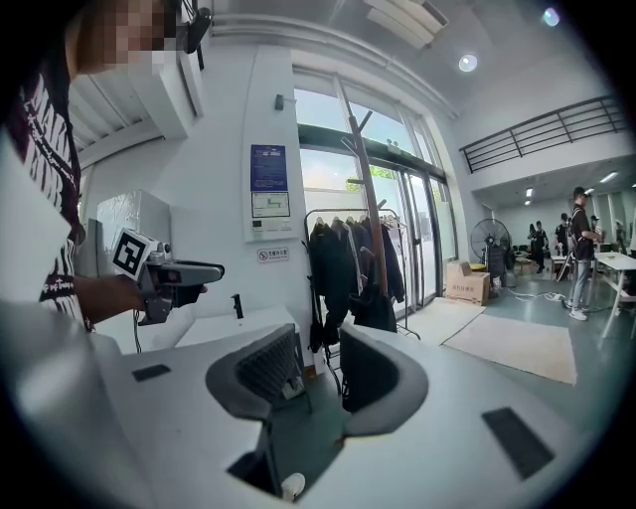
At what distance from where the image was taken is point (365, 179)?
492mm

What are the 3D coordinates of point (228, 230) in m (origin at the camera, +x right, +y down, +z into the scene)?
(-0.686, -0.171, 1.038)

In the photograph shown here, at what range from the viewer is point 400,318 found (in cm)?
203.6

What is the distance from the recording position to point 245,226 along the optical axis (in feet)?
3.50

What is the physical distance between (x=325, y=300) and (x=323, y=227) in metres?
0.59

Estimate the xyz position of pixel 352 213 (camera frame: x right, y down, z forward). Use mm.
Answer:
(321, -368, 1358)

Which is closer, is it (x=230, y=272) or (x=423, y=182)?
(x=230, y=272)

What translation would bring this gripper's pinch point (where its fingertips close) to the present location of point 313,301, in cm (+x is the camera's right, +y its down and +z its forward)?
(-3.0, 35.2, 109.0)

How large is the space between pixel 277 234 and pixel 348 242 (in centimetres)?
54.5

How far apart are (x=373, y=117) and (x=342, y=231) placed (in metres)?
2.68

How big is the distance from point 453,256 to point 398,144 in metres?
2.69

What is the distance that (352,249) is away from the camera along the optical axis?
3.514 feet

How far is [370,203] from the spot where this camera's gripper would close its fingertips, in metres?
0.48

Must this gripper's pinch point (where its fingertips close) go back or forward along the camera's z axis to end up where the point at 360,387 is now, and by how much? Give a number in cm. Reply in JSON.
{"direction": "back", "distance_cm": 3.1}

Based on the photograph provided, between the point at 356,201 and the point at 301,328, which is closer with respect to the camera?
the point at 301,328

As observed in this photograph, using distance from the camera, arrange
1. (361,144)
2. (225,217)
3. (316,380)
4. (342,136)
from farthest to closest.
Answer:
(342,136)
(316,380)
(225,217)
(361,144)

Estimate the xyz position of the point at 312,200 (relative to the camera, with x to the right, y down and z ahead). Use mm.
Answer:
(-61, -584, 1619)

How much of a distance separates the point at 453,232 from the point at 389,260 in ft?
10.18

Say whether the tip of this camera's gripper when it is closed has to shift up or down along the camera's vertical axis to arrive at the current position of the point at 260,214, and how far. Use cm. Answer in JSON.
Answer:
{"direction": "up", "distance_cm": 35.0}

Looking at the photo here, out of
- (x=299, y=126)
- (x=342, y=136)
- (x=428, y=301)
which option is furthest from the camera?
(x=428, y=301)

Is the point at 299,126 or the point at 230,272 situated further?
the point at 299,126

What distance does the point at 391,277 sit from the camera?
1.13m

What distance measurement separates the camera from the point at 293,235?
1.19m

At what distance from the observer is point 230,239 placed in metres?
1.04

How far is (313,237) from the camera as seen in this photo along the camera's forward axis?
1.25 metres

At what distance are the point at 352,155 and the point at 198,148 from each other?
72.00 inches

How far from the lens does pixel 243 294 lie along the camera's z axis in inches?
42.06
